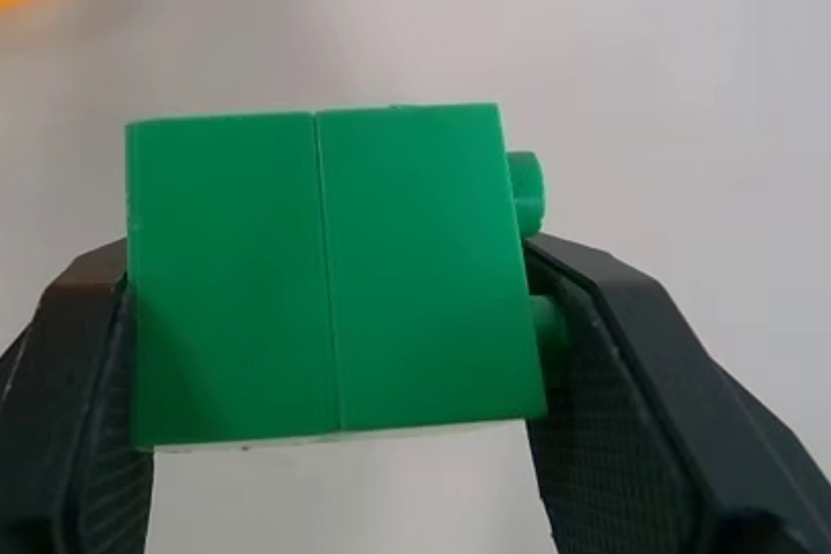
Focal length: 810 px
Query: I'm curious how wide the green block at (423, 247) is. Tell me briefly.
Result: About 19 mm.
